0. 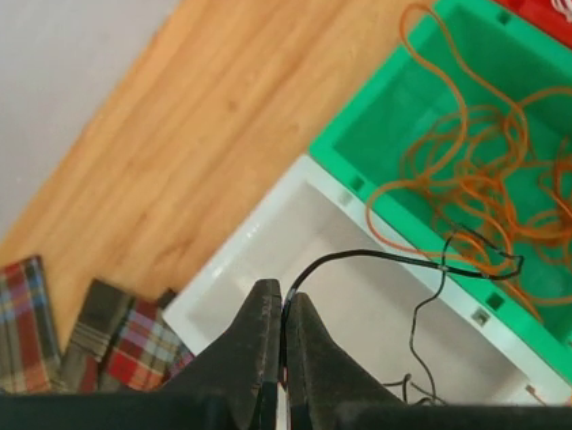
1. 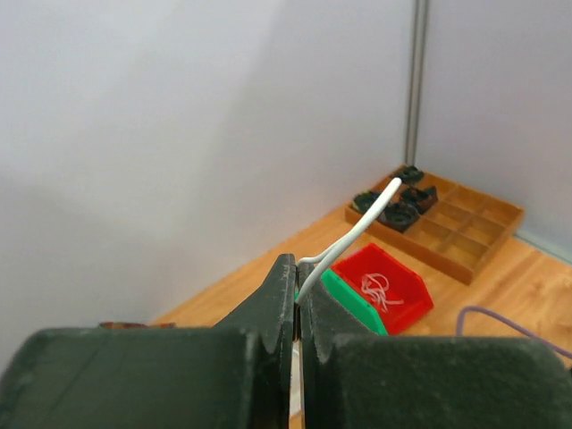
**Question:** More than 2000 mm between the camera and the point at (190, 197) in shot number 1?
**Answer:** Nope.

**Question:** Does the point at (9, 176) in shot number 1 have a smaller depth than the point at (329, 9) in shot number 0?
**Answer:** Nope.

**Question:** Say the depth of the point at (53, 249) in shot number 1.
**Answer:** 655 mm.

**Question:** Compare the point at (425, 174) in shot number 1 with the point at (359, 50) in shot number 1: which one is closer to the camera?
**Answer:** The point at (359, 50) in shot number 1.

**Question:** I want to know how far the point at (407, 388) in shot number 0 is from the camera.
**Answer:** 348 mm.

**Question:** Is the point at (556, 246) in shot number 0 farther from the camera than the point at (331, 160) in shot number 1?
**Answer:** Nope.

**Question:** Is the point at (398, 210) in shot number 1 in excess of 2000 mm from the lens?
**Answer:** Nope.

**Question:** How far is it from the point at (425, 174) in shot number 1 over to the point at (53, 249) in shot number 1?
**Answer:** 889 mm.

